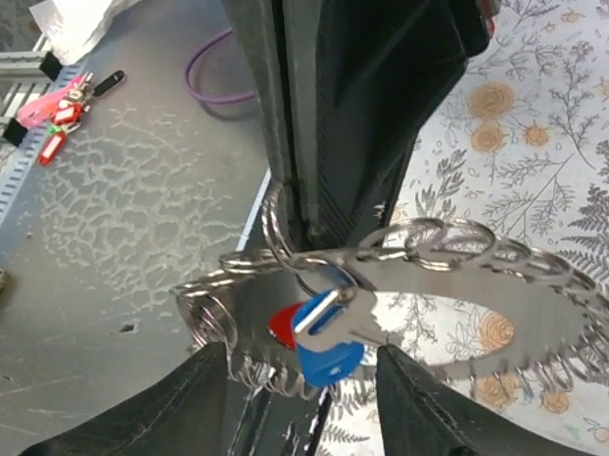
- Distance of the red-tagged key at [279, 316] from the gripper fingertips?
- approx. 1.6 centimetres
